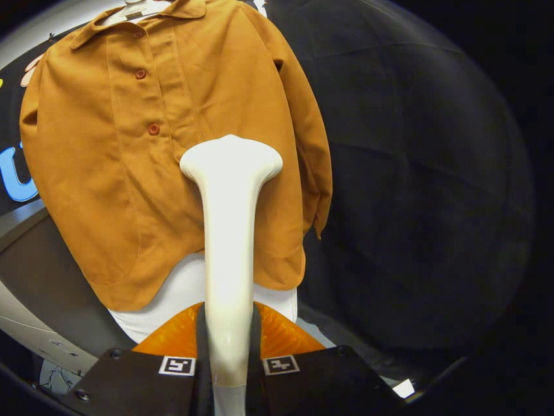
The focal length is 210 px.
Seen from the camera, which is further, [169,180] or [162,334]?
[169,180]

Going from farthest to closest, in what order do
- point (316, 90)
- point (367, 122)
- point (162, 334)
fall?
1. point (316, 90)
2. point (367, 122)
3. point (162, 334)

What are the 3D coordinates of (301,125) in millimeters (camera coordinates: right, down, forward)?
(41, -140, 294)

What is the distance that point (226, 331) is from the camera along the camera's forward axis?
9.8 centimetres

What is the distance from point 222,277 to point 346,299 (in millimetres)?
788

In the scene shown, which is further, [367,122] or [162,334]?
[367,122]

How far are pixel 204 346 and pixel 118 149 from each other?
0.26 metres

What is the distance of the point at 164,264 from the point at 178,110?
235 millimetres

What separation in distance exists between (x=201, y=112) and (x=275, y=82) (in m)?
0.11

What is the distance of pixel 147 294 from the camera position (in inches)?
9.53

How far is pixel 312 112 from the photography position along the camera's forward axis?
287 millimetres

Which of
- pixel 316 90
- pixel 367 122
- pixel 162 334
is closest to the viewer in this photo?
pixel 162 334

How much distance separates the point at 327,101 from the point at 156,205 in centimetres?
66.3

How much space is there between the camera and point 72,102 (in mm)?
149

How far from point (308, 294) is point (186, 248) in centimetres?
85.6

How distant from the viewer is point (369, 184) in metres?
0.59

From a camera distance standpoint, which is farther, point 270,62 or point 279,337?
point 270,62

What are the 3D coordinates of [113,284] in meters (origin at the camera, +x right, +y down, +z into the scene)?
(-0.231, 0.130, 0.223)

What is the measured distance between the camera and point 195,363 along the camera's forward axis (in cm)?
5.7

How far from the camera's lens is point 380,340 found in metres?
0.57

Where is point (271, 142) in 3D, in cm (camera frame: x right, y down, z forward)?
(-0.4, -9.5, 25.8)

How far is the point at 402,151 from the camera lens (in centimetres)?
46.3

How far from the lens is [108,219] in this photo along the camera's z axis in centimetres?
20.8
